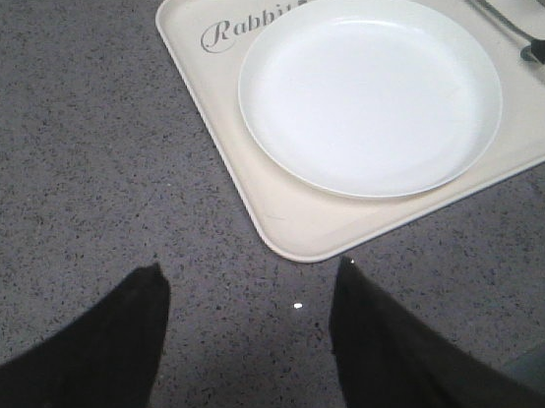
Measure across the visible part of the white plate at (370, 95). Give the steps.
Actual size ≈ 18.4 cm
Edge pixels: (238, 95), (501, 95)
Apparent size = 501 - 238 = 263 px
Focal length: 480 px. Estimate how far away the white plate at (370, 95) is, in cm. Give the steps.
Distance from the camera = focal length × actual size / apparent size = 480 × 18.4 / 263 = 33.6 cm
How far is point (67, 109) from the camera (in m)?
0.375
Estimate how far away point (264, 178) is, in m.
0.335
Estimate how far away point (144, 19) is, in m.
0.419
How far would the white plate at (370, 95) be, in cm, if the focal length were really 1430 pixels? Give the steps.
Distance from the camera = focal length × actual size / apparent size = 1430 × 18.4 / 263 = 100.0 cm
